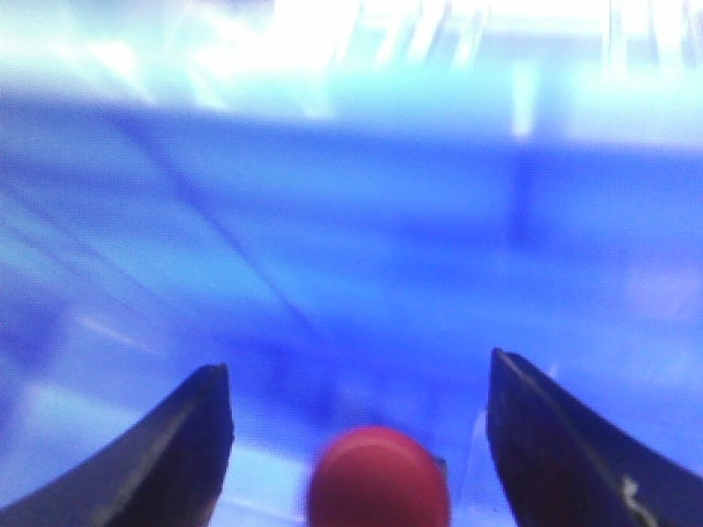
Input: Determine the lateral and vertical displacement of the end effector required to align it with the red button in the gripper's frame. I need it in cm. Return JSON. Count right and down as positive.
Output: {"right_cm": 0.4, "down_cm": 3.8}
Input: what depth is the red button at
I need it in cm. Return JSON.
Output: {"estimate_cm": 14.6}
